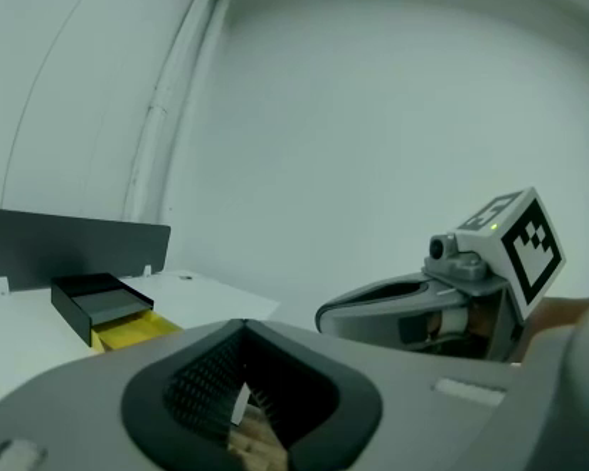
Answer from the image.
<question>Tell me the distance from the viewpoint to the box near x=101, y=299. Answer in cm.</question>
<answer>approximately 42.9 cm</answer>
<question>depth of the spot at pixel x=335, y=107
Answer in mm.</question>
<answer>approximately 1094 mm</answer>
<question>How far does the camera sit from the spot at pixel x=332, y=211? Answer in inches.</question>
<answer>approximately 43.1 in</answer>
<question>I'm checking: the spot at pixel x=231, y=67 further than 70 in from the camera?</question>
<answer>no</answer>
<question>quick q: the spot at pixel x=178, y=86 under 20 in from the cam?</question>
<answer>no</answer>
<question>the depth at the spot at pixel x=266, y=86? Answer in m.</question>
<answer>approximately 1.133 m</answer>
